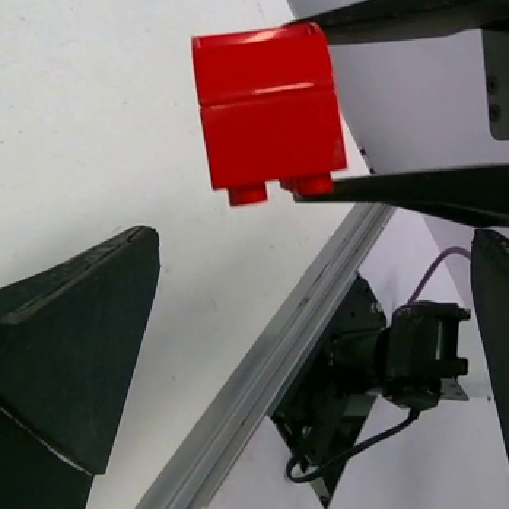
whats the distance to the red brick from the gripper fingers
Give it in centimeters. Roughly is fine. Format: JSON
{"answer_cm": 4}

